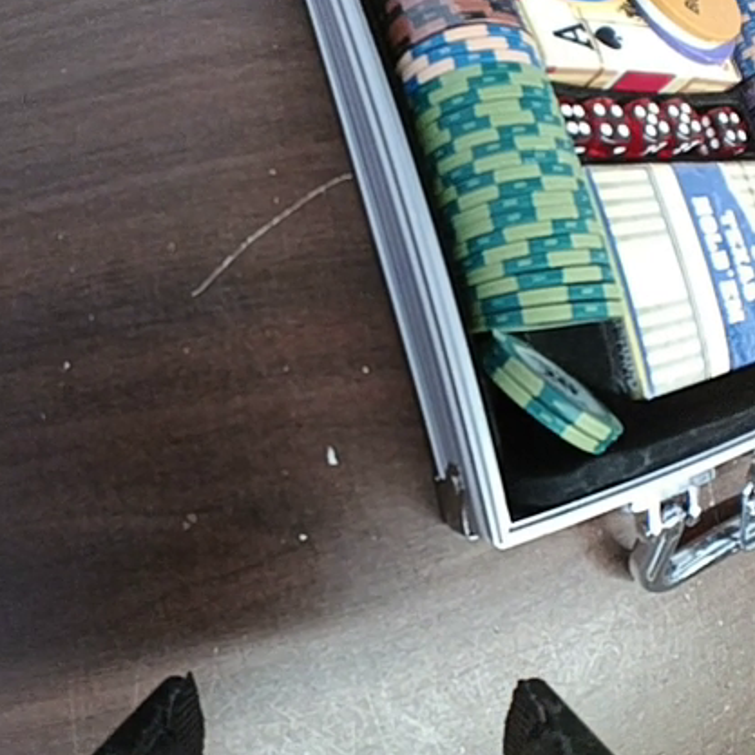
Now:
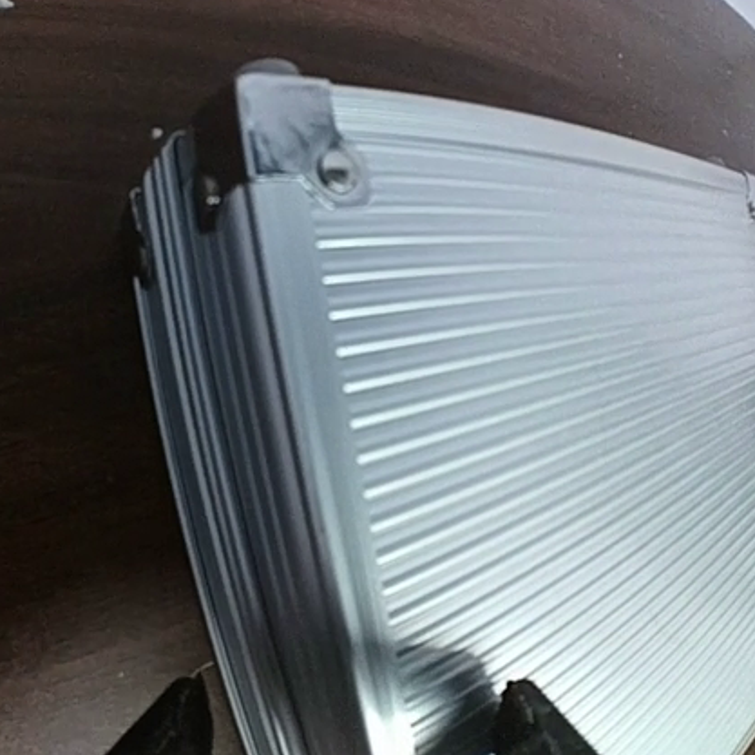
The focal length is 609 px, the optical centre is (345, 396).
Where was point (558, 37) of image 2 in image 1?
out of view
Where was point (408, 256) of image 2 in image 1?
out of view
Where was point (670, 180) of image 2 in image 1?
out of view
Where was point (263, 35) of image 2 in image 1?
out of view
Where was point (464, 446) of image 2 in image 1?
out of view
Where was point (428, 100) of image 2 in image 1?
out of view
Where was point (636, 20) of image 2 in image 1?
out of view
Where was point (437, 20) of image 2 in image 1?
out of view
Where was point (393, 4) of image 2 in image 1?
out of view
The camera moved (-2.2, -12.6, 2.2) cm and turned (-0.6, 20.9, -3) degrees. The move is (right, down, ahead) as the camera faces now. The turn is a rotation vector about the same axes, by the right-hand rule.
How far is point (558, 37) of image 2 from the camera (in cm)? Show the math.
Same point in image 1: out of view, so can't triangulate
Depth ≈ 22.5 cm
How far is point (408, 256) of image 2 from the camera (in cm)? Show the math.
Same point in image 1: out of view, so can't triangulate
Depth ≈ 8.9 cm
